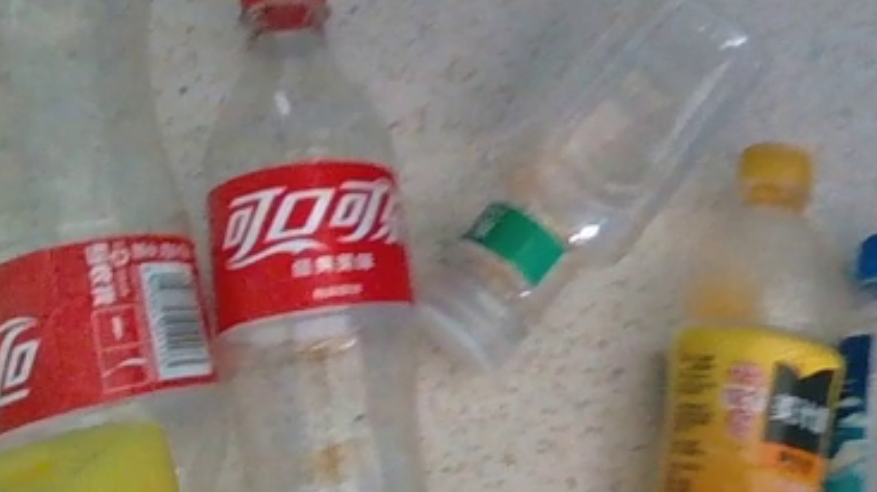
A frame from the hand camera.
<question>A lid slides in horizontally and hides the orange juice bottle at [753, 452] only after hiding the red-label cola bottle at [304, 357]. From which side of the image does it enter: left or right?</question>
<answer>left</answer>
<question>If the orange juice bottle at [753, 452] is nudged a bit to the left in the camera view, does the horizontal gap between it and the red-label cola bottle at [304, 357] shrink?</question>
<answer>yes</answer>
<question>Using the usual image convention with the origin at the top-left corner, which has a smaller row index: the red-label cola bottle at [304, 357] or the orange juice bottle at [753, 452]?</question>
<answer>the red-label cola bottle</answer>
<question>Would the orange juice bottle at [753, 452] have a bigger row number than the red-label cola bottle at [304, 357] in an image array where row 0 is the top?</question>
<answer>yes</answer>
